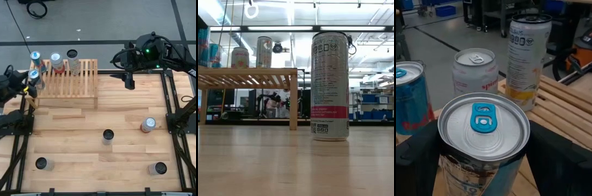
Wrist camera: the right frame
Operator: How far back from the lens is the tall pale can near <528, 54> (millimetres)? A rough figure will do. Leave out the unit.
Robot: 260
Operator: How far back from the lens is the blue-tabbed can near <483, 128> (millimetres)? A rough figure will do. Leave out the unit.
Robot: 91
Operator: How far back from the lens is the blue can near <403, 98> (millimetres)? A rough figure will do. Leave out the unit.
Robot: 163
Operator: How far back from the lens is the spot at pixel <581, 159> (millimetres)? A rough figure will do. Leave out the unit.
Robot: 66
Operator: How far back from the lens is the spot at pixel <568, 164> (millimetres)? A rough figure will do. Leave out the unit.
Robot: 68
